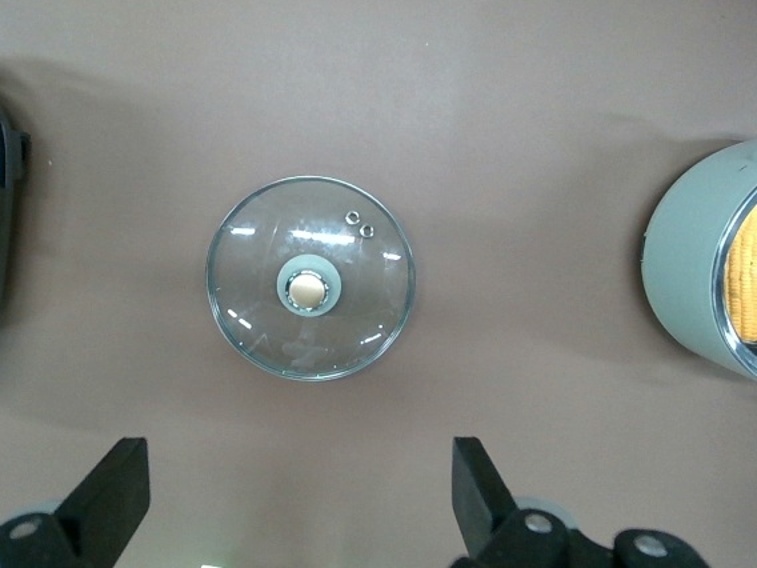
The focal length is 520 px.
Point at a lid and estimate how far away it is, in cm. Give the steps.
Pixel: (311, 262)
Opposite edges: (207, 278), (413, 278)
Size in pixels = 413 - 207 = 206 px
Real size ~ 23.8 cm
Depth = focal length * real size / size in pixels = 520 * 23.8 / 206 = 60.1 cm
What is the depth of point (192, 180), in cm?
58.1
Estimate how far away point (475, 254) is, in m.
0.589
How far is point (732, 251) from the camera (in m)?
0.472
